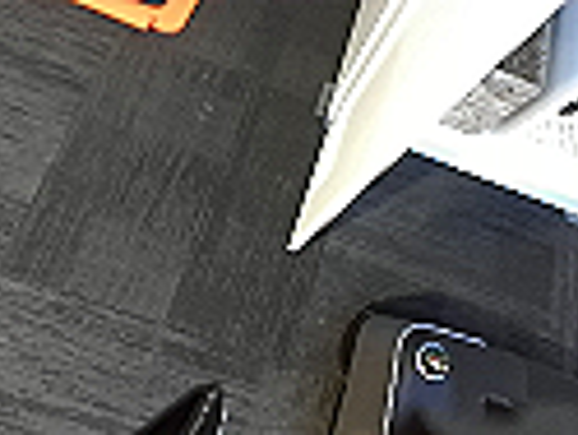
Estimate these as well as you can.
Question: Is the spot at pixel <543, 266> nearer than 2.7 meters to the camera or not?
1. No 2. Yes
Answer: 2

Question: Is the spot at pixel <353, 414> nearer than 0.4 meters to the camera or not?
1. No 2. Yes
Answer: 1

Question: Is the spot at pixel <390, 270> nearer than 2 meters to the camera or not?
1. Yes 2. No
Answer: 1

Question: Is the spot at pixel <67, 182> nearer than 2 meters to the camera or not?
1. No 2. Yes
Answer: 2

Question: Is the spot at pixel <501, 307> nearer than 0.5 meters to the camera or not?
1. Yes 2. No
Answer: 2

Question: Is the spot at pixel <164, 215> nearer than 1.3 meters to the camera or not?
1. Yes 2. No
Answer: 1

